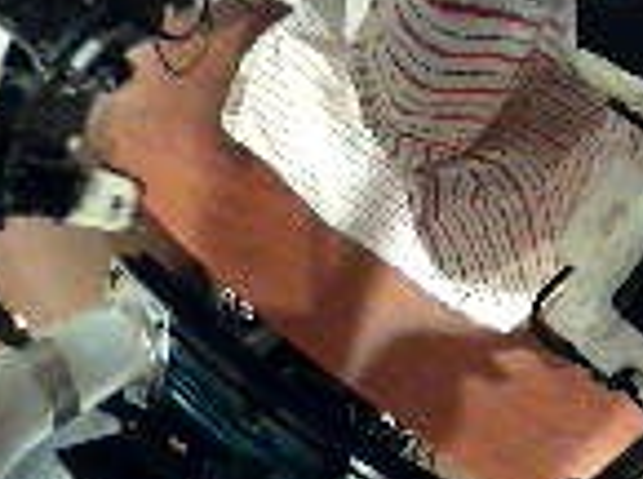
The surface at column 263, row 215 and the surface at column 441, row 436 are 21 cm apart.
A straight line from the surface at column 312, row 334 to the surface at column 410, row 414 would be 10 cm long.
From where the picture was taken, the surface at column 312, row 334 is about 25 cm away.
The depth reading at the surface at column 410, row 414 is 22 cm.
